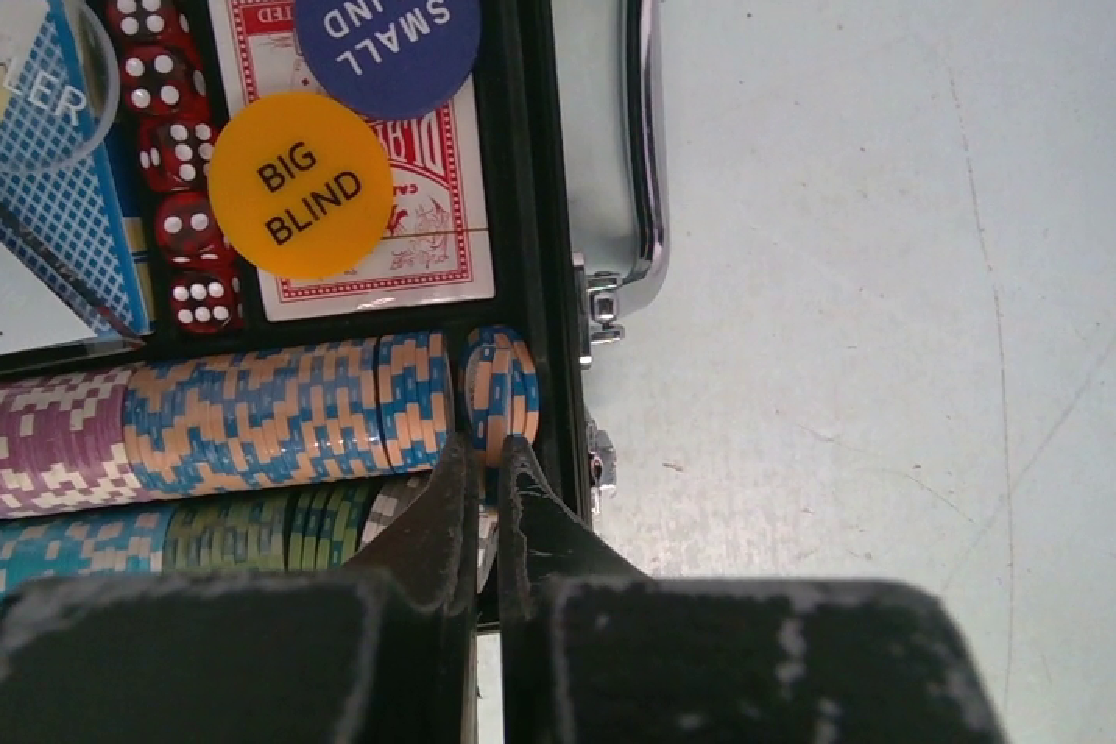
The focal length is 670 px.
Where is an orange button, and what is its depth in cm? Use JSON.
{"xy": [300, 166], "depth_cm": 17.7}
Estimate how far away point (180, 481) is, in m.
0.180
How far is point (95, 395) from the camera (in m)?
0.177
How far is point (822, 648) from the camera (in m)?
0.032
